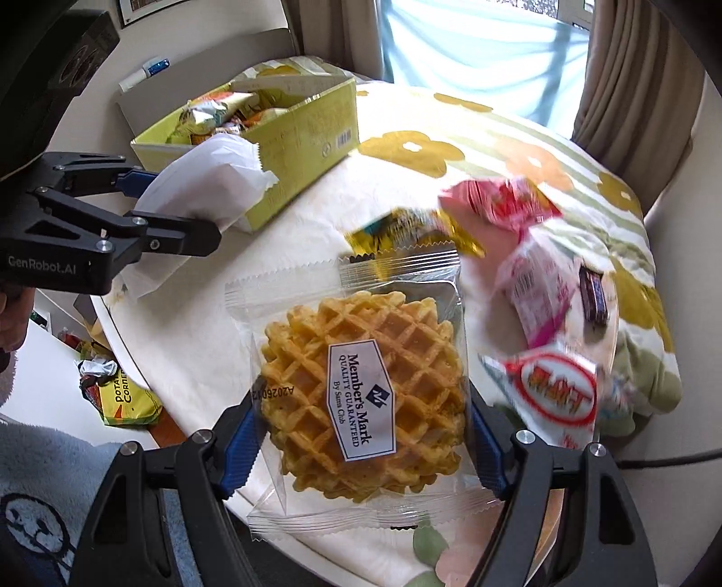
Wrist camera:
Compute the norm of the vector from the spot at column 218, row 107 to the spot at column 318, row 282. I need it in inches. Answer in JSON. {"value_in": 16.2}
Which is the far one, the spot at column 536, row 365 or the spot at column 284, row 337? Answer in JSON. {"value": "spot at column 536, row 365"}
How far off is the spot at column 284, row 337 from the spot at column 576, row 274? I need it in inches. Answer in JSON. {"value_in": 12.7}
